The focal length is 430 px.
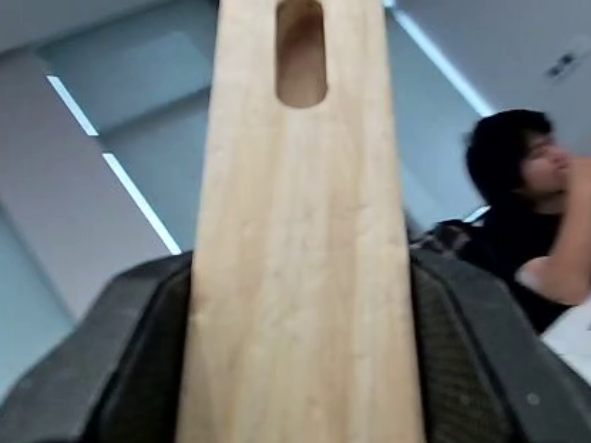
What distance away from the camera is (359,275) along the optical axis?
0.253 feet

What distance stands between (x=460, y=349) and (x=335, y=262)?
0.086 feet

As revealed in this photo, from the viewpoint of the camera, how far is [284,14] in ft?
0.331

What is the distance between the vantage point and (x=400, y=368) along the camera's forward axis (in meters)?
0.071

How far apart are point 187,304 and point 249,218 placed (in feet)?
0.065

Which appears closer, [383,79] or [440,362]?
[440,362]

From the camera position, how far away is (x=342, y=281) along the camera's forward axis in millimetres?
77

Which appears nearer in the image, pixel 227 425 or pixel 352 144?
pixel 227 425

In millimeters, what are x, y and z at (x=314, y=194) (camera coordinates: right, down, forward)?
(4, -5, 84)

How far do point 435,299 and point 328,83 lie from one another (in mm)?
50

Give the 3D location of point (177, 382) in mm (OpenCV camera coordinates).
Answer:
(-20, 27, 71)

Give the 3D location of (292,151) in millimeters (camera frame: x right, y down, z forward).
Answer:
(-1, -14, 87)

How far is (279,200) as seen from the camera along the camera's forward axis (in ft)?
0.274

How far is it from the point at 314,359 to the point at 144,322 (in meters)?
0.028

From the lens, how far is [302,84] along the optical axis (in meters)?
0.099

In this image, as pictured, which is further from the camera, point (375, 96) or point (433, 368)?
point (375, 96)

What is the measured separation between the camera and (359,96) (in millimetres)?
91

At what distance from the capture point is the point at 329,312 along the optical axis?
7.5 centimetres

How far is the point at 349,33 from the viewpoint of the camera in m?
0.097

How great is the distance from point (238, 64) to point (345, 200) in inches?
1.50
